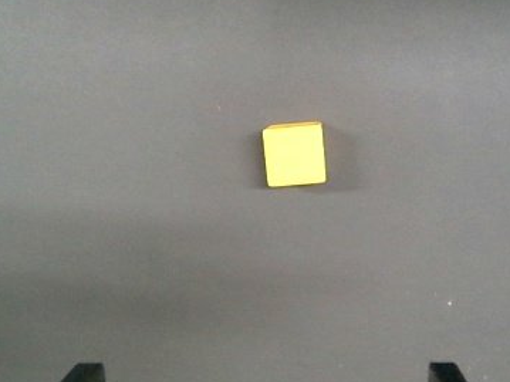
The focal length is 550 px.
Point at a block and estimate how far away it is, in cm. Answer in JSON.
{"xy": [293, 146], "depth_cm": 46.5}
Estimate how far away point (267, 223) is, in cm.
52.9
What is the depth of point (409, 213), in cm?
52.1
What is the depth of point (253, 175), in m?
0.522
